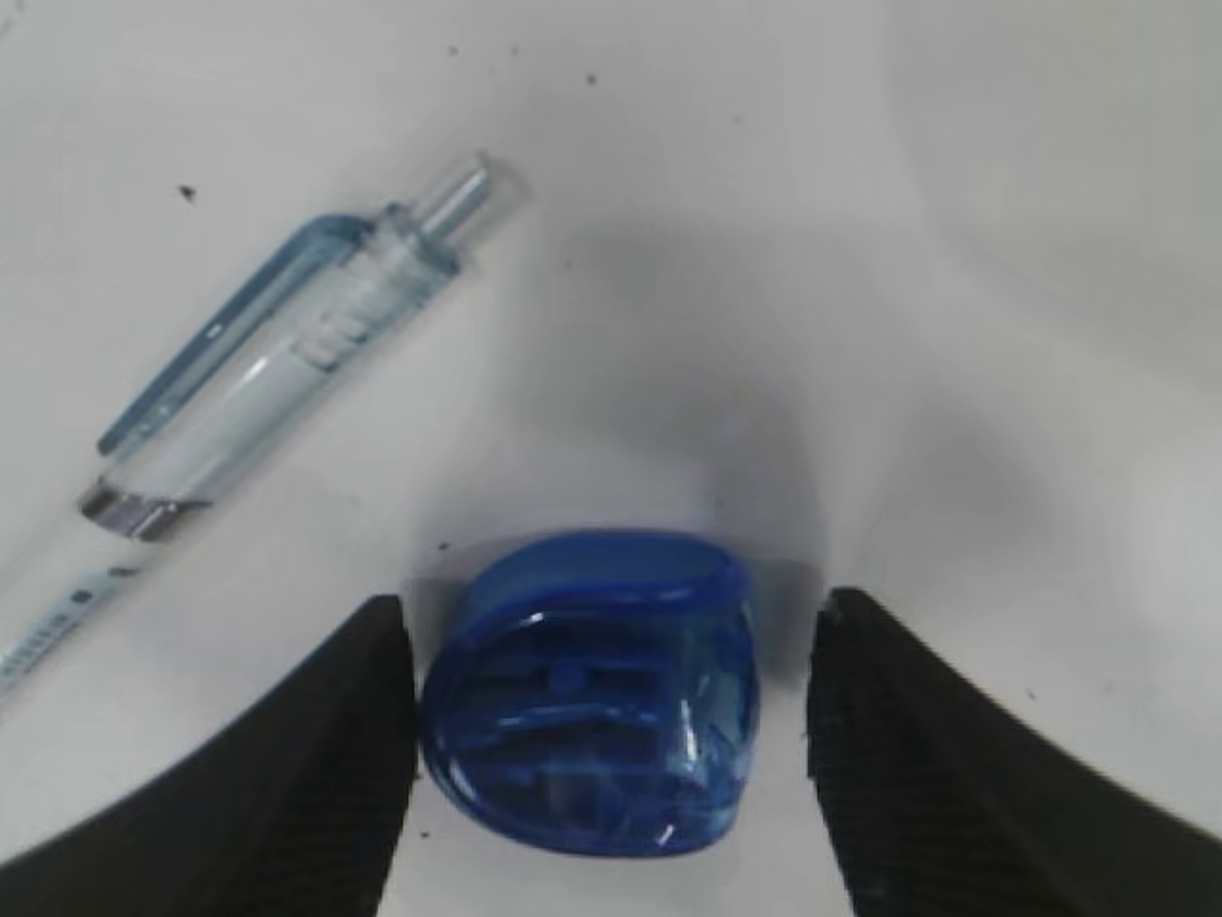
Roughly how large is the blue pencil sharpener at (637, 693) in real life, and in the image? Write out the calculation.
Real size ≈ 4.0 cm
Opposite edges: (424, 693), (758, 693)
Apparent size = 758 − 424 = 334 px
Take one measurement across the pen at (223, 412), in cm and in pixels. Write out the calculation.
Real size ≈ 1.5 cm
Opposite edges: (174, 360), (264, 456)
Apparent size = √((264 − 174)² + (456 − 360)²) = 132 px
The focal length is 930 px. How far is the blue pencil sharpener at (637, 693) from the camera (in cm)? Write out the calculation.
Distance = focal length × real size / apparent size = 930 × 4.0 / 334 = 11.1 cm
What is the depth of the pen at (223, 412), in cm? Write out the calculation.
Distance = focal length × real size / apparent size = 930 × 1.5 / 132 = 10.6 cm
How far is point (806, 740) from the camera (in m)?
0.130
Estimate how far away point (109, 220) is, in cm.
11.2
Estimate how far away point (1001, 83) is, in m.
0.108
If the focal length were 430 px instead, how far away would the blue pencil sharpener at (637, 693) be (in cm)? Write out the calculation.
Distance = focal length × real size / apparent size = 430 × 4.0 / 334 = 5.1 cm
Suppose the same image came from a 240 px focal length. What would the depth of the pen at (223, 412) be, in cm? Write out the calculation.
Distance = focal length × real size / apparent size = 240 × 1.5 / 132 = 2.7 cm
